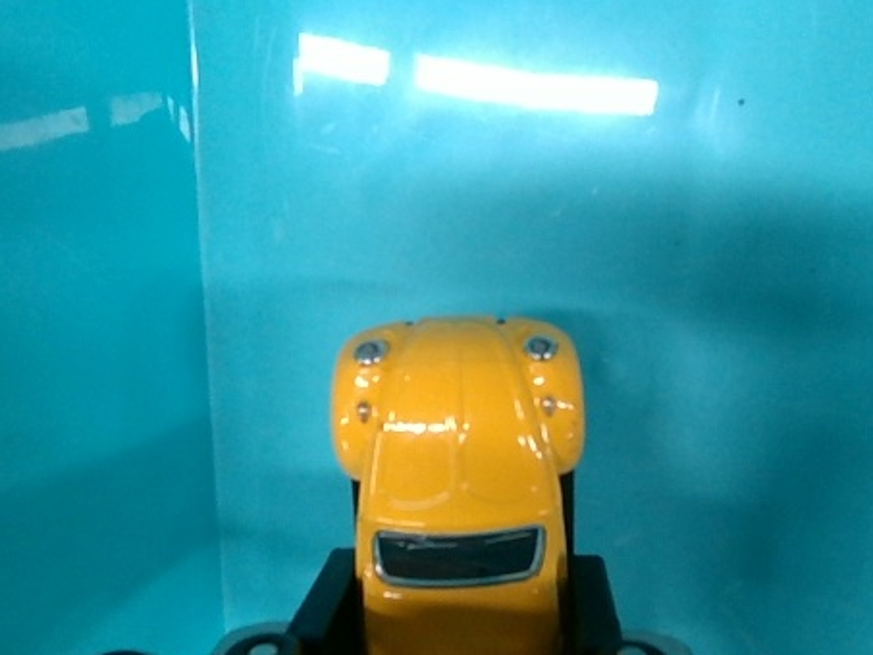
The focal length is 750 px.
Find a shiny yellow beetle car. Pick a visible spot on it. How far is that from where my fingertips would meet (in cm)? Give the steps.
Where the fingertips would meet: at (466, 621), depth ≈ 16.4 cm
Shiny yellow beetle car: at (457, 413), depth ≈ 13.1 cm
Forward = object depth − fingertip depth = 13.1 − 16.4 = -3.3 cm
Right of the fingertips ≈ 0.1 cm
Down from the fingertips ≈ -4.9 cm
Straight-line distance = √(forward² + right² + down²) = √((-3.3)² + 0.1² + (-4.9)²) = 5.9 cm
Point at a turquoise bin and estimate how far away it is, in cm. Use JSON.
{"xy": [773, 130], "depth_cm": 18.2}
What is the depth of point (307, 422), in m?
0.209
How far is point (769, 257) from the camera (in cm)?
18.8
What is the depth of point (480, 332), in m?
0.143
